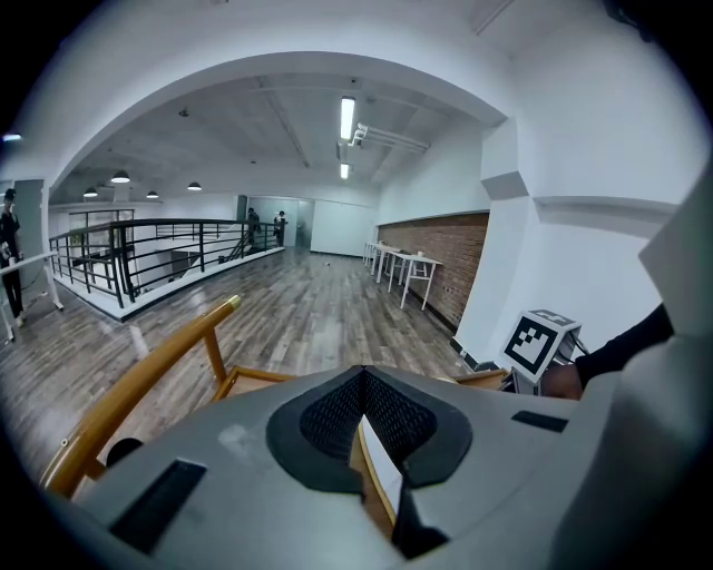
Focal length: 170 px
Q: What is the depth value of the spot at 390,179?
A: Approx. 466.6cm
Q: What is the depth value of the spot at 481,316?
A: Approx. 127.7cm
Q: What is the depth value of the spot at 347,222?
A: Approx. 568.4cm
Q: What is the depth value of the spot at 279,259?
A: Approx. 457.6cm
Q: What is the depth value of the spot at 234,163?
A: Approx. 436.2cm
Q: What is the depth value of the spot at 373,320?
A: Approx. 199.8cm
